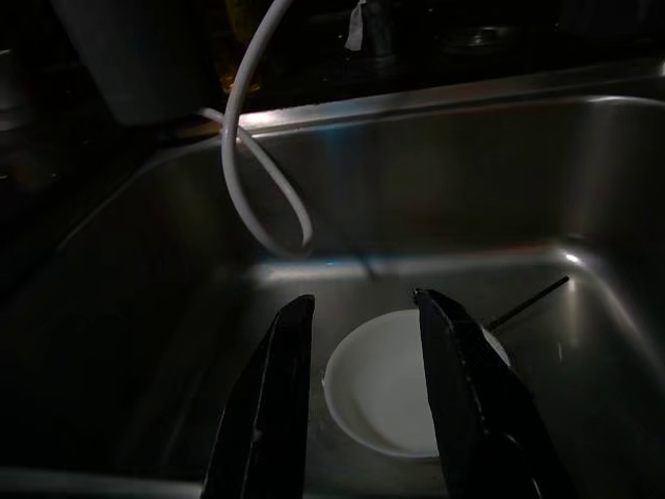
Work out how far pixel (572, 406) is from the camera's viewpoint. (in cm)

approx. 33.0 cm

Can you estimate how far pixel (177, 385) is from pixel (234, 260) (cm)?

approx. 15.2 cm

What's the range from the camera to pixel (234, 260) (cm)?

approx. 49.8 cm

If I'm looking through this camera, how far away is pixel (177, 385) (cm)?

approx. 40.9 cm

